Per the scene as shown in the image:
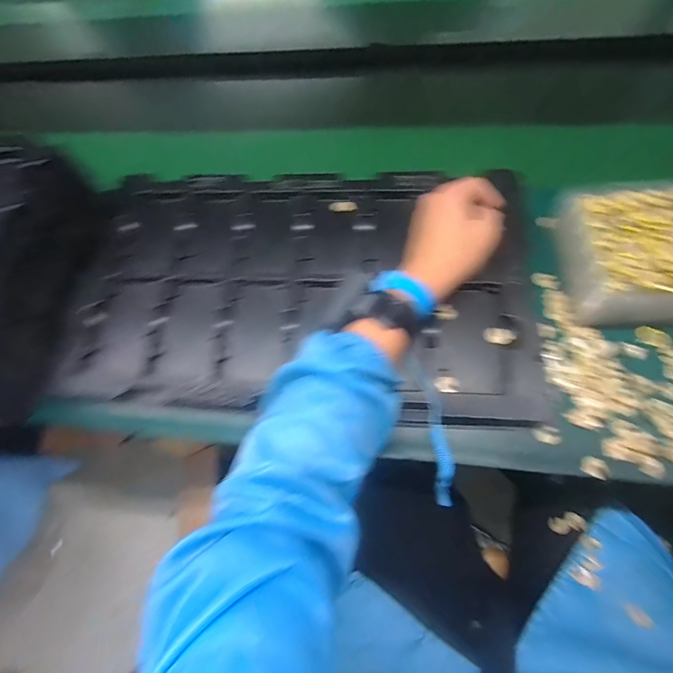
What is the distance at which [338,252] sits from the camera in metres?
0.457

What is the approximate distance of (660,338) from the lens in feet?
1.285

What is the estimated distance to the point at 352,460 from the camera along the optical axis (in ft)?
0.998

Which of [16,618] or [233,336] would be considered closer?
[233,336]

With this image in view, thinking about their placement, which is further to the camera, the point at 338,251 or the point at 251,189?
the point at 251,189

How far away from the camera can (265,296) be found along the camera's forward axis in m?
0.447

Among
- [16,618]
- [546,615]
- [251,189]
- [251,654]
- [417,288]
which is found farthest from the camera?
[16,618]

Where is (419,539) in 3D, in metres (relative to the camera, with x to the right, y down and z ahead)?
(0.119, 0.293, 0.524)

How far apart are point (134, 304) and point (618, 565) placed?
664 mm

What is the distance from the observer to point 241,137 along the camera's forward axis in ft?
1.830

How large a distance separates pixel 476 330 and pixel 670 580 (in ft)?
1.232

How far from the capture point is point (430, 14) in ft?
2.644

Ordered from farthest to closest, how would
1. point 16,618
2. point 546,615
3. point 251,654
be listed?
point 16,618
point 546,615
point 251,654

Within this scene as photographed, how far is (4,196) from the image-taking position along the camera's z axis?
1.393 ft

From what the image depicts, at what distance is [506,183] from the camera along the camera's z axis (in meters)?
0.466

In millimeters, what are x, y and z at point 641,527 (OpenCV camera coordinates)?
(386, 242, 460)

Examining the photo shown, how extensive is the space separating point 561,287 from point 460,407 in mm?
193

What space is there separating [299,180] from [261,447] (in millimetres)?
373

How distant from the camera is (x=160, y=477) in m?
1.193

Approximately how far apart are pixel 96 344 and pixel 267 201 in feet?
0.934

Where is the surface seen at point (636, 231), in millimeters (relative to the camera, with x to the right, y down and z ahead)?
(307, -107, 372)

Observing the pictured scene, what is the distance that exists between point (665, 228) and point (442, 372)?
26.6cm

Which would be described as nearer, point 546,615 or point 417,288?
point 417,288
